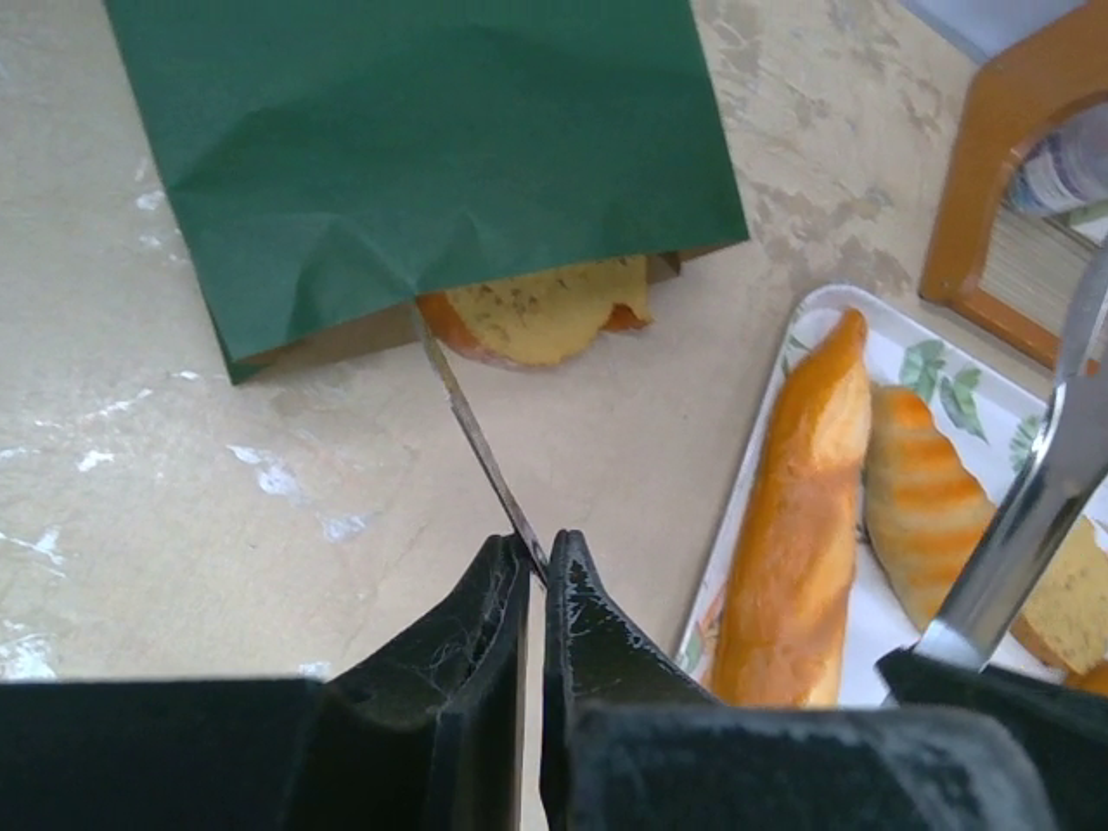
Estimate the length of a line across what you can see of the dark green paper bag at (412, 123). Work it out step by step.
Real size ≈ 23.4 cm
Endpoints: (167, 191), (698, 44)
Size in pixels = sqrt((698 - 167)^2 + (191 - 44)^2) = 551 px
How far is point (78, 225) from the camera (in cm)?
31.7
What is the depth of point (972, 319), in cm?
49.6
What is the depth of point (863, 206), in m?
0.48
